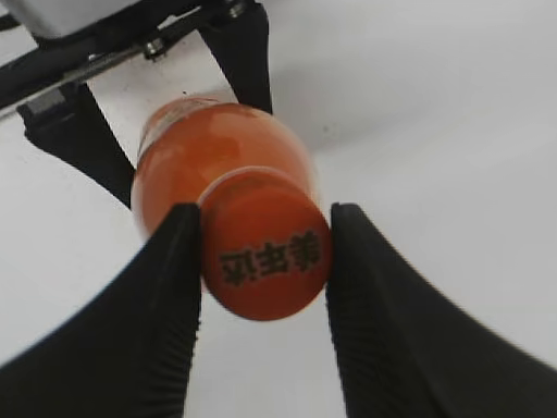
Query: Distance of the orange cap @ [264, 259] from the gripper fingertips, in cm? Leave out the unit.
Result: 0.8
